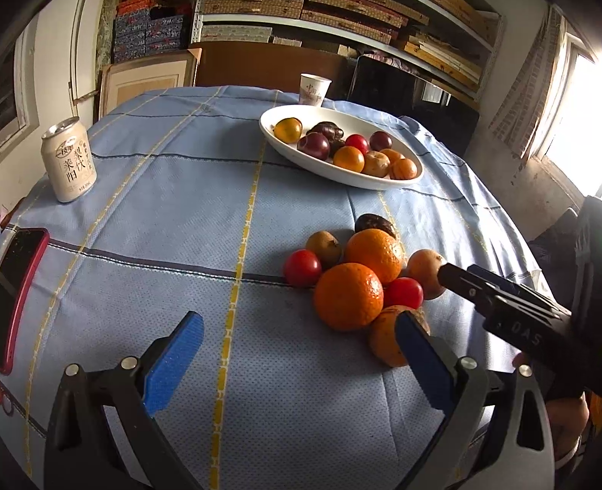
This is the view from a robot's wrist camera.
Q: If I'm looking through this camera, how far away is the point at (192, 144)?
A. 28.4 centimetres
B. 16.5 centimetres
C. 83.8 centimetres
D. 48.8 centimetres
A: A. 28.4 centimetres
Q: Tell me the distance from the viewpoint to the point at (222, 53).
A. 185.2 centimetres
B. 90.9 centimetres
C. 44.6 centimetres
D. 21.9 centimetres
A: B. 90.9 centimetres
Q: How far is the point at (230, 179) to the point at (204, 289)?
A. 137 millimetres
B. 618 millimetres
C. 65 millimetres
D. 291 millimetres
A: A. 137 millimetres
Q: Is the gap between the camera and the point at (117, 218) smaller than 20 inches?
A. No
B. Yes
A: B. Yes
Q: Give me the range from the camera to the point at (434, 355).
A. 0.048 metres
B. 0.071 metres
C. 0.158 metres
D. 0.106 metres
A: B. 0.071 metres
